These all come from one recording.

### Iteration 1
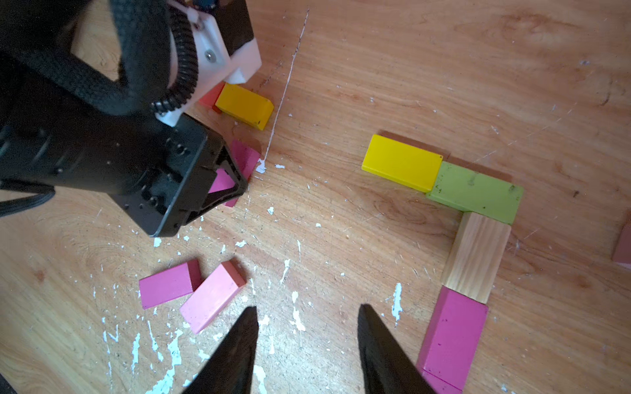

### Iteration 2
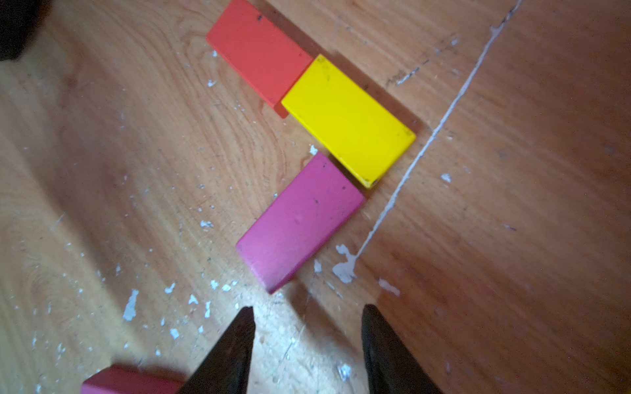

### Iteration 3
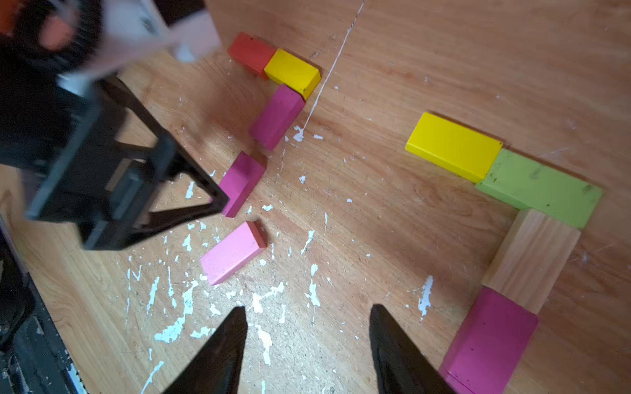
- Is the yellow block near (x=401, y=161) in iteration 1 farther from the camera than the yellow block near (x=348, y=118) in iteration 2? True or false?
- True.
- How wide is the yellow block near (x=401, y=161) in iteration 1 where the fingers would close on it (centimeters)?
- Approx. 3.3 centimeters.
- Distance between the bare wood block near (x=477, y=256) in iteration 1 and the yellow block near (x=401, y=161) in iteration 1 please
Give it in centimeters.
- Approx. 9.0 centimeters.
